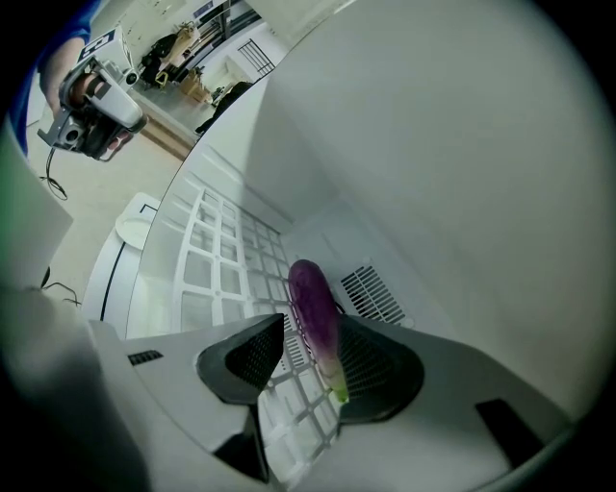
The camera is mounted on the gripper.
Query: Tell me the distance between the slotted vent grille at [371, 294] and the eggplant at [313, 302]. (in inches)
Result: 2.9
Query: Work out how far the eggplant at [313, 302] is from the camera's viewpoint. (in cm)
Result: 14.6
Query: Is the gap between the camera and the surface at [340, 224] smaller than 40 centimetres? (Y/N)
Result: Y.
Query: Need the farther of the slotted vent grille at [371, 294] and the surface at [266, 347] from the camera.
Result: slotted vent grille at [371, 294]
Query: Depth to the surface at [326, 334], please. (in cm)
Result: 12.7
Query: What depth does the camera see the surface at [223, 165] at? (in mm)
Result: 149
